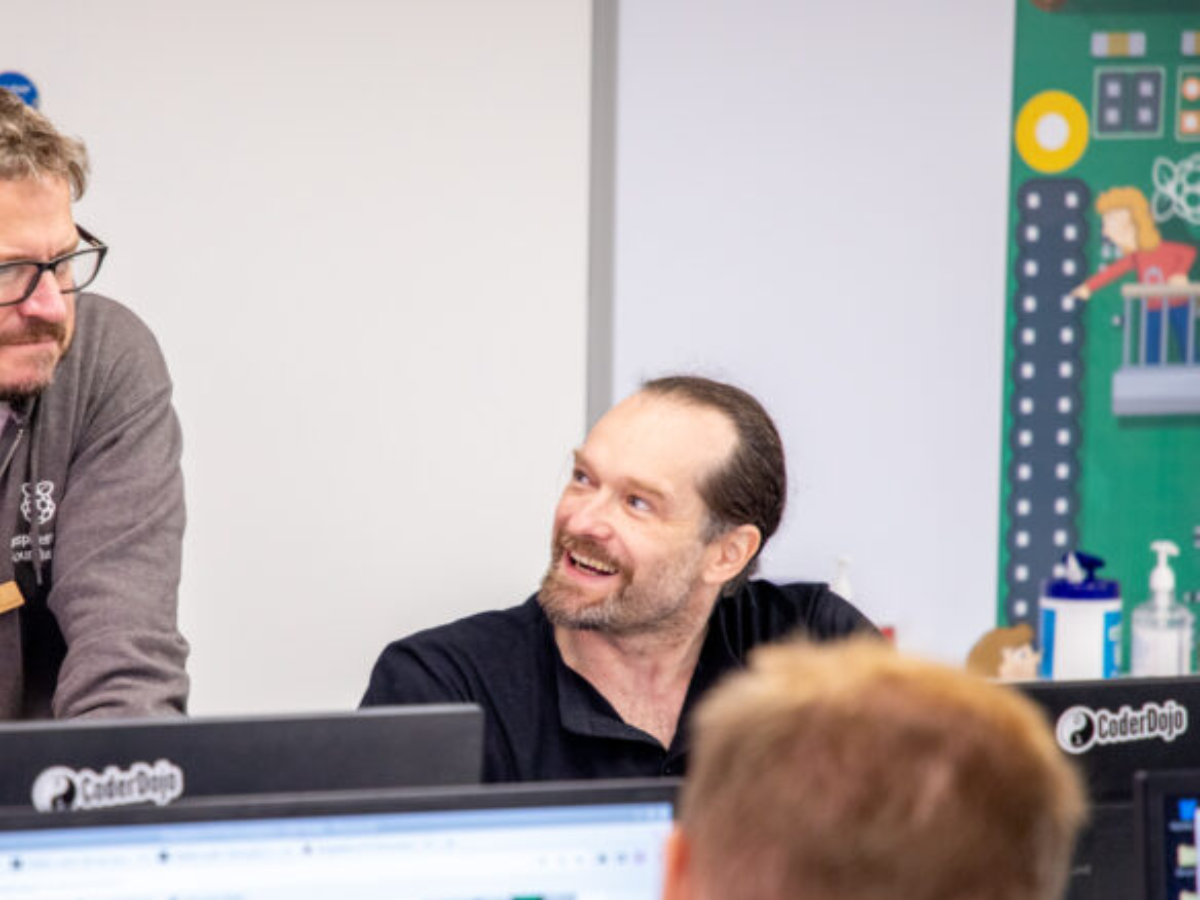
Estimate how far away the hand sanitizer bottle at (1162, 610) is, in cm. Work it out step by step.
Edges: (1162, 540), (1162, 676)
Real size ≈ 18.1 cm
Size in pixels = 676 - 540 = 136 px
Focal length ≈ 3510 px
Depth = focal length * real size / size in pixels = 3510 * 18.1 / 136 = 467.1 cm
